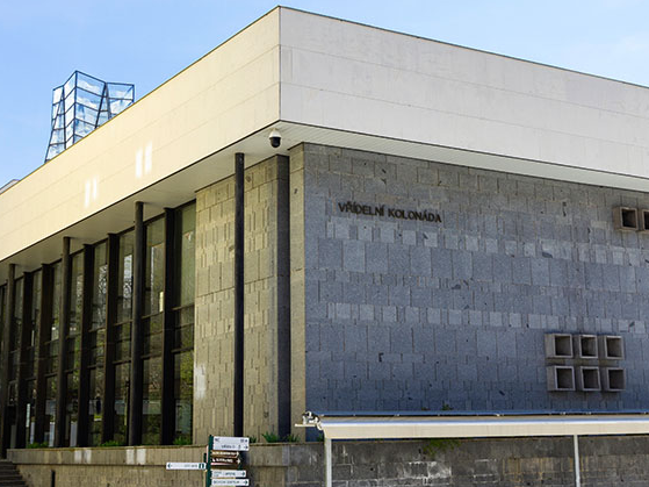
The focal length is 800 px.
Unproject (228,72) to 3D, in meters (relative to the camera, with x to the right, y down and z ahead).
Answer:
(-2.11, -3.75, 17.94)

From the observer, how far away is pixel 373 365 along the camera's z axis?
17.0 m

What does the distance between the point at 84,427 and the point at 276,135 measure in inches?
523

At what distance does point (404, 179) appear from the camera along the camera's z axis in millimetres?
18337

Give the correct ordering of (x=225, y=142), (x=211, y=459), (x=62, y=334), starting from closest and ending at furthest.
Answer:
(x=211, y=459) < (x=225, y=142) < (x=62, y=334)

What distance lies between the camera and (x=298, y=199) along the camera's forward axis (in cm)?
1721

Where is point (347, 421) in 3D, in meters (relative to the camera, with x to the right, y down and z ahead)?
(0.41, 3.10, 13.88)

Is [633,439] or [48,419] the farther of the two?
[48,419]

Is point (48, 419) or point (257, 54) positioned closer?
point (257, 54)

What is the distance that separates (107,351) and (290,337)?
357 inches

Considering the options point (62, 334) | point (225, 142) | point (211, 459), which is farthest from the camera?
point (62, 334)

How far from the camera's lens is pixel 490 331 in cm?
1853

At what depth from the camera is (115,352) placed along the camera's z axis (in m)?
24.3

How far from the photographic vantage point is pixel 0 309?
34.4m

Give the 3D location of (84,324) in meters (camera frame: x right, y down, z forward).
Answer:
(-7.90, 2.68, 26.57)

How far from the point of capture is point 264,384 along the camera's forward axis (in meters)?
17.0

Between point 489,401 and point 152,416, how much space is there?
30.4 ft

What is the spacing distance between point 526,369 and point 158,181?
33.2ft

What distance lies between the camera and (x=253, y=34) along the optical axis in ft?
57.0

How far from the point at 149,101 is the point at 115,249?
6.39 metres

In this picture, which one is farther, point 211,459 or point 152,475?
point 152,475

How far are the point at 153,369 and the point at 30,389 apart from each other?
1045 centimetres

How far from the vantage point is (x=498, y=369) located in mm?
18422
